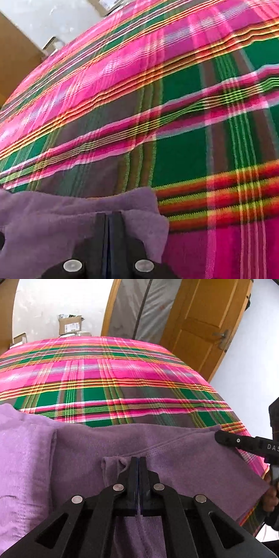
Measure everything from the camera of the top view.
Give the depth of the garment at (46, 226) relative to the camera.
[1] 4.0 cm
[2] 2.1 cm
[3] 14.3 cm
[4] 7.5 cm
[3] 14.3 cm
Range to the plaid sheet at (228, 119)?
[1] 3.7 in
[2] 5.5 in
[2] 5.5 in
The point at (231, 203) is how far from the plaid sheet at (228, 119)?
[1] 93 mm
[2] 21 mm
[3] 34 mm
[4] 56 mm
[4] 56 mm
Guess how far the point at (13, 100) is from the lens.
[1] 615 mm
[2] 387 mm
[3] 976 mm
[1] 615 mm
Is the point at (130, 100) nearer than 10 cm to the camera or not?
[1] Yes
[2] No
[2] No
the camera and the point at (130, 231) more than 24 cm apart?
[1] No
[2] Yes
[1] No
